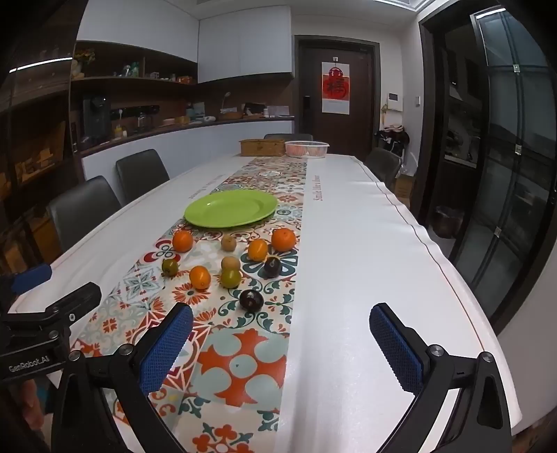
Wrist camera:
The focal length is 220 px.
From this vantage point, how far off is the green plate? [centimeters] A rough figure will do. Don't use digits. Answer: fifty-one centimetres
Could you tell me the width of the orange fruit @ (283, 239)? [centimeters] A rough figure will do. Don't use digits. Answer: four centimetres
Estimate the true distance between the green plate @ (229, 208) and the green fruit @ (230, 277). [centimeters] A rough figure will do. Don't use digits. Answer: twenty-seven centimetres
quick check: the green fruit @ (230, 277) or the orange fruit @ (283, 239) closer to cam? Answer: the green fruit
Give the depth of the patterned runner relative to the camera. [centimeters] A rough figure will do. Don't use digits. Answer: fifteen centimetres
